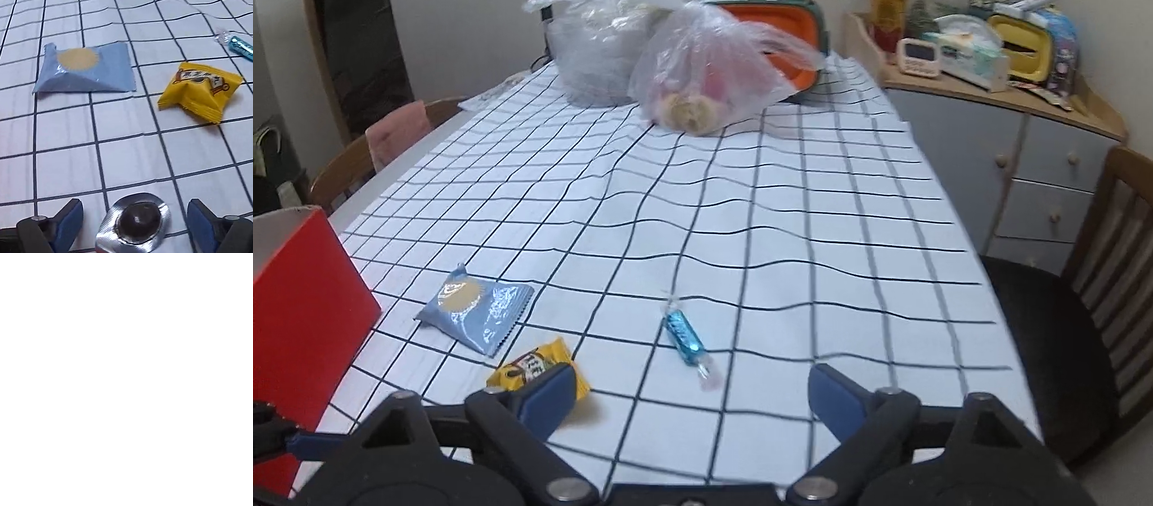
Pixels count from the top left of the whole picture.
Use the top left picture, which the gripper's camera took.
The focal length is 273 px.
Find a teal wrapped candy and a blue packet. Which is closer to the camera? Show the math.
Teal wrapped candy: at (243, 48), depth ≈ 25.1 cm
Blue packet: at (86, 74), depth ≈ 21.8 cm
Depths: 21.8 < 25.1
Answer: blue packet
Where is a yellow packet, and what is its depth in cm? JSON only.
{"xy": [202, 89], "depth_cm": 19.2}
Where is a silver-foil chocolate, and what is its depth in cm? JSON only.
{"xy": [134, 226], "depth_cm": 15.5}
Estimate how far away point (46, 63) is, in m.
0.227
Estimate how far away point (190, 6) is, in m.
0.310
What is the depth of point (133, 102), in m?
0.220
